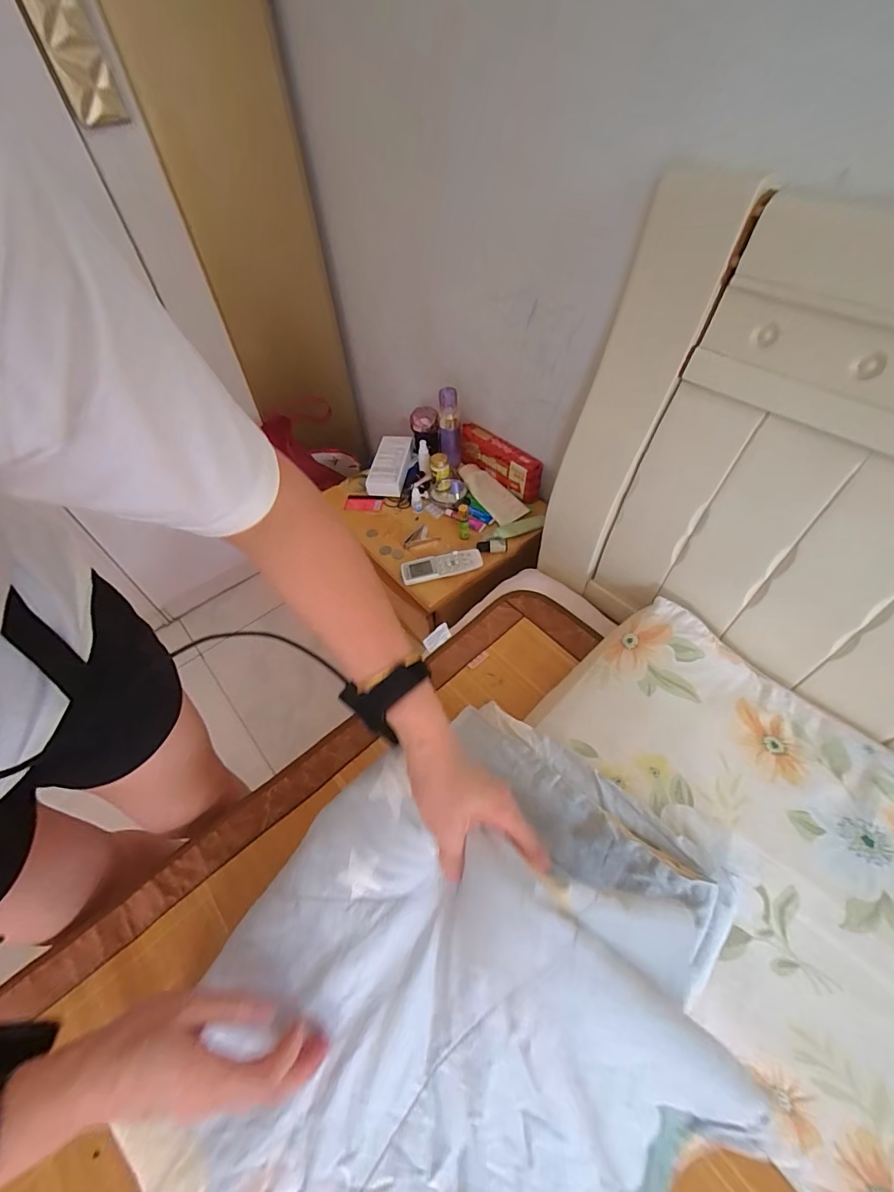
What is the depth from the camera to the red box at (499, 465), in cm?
100.2
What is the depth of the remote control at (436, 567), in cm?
86.9
